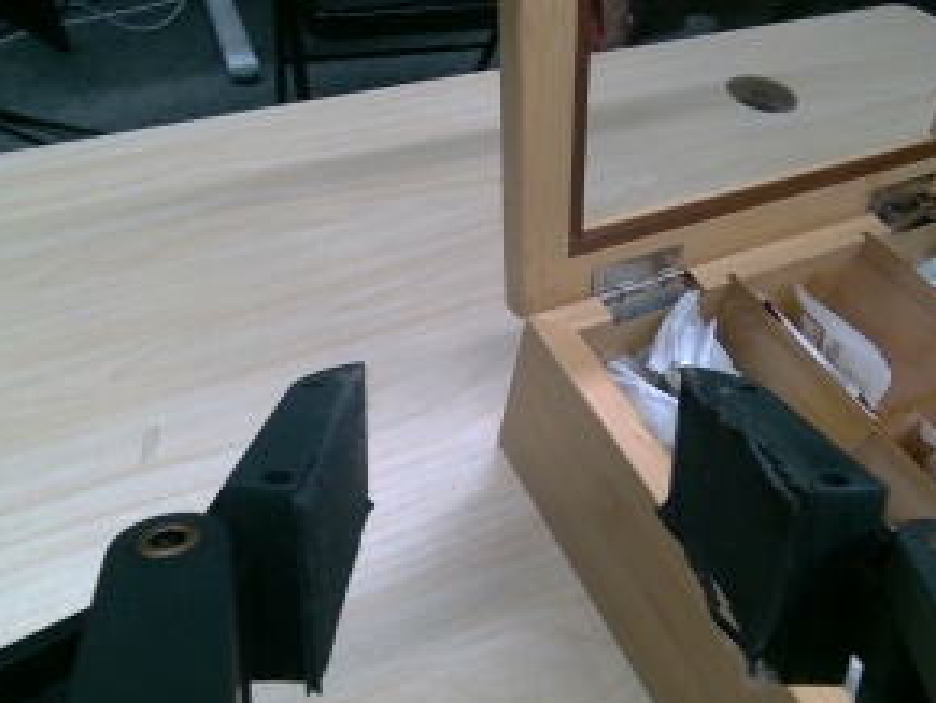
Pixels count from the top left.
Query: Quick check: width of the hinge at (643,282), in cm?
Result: 1.9 centimeters
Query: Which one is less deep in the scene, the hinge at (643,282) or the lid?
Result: the hinge
